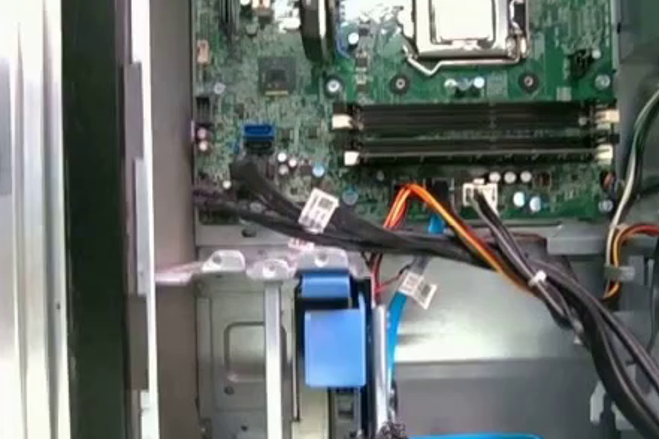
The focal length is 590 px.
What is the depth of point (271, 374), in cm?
20.9
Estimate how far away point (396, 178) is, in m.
0.335
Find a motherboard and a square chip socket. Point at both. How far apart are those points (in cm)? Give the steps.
Motherboard: pixel (402, 23), depth ≈ 34.3 cm
Square chip socket: pixel (459, 17), depth ≈ 33.9 cm
Difference in the image plane ≈ 3.2 cm
Depth difference = 34.3 - 33.9 = 0.4 cm
Straight-line distance = √(difference in the image plane² + depth difference²) = √(3.2² + 0.4²) = 3.2 cm
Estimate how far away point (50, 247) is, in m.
0.365
